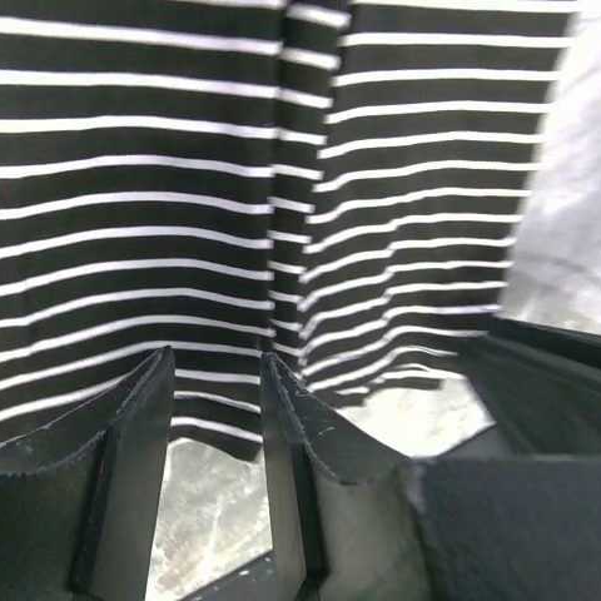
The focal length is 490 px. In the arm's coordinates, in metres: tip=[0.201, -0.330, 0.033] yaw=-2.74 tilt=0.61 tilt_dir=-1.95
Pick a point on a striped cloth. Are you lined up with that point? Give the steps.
Striped cloth: pixel (224, 180)
Spot straight below the gripper: (202, 345)
Offset right in the image ≈ 0.005 m
Offset up in the image ≈ 0.053 m
Image right, in the arm's axes = (cos(yaw), sin(yaw)) = (cos(-2.74), sin(-2.74)) = (-0.920, -0.391)
Image up, in the arm's axes = (-sin(yaw), cos(yaw)) = (0.391, -0.920)
Move = offset right × image right + offset up × image up = 0.005 × (-0.920, -0.391) + 0.053 × (0.391, -0.920) = (0.016, -0.051) m
New position = tip + move = (0.201, -0.330) + (0.016, -0.051) = (0.217, -0.381) m
Length of the move = √(0.016² + (-0.051)²) = 0.053 m
Lined up (within 0.02 m)? 0.053 ≥ 0.02, so no
